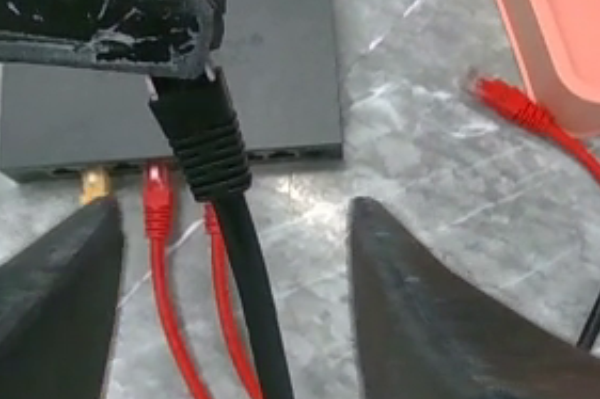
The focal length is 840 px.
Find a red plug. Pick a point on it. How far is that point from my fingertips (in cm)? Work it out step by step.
Where the fingertips would meet: pixel (231, 219), depth: about 14.9 cm
Red plug: pixel (156, 188), depth: about 38.3 cm
Forward = object depth - fingertip depth = 38.3 - 14.9 = 23.4 cm
Right of the fingertips: about -4.2 cm
Down from the fingertips: about 1.5 cm
Total distance = sqrt(forward^2 + right^2 + down^2) = sqrt(23.4^2 + (-4.2)^2 + 1.5^2) = 23.8 cm
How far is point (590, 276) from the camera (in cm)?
36.8
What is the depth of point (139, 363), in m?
0.377
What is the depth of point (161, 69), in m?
0.137
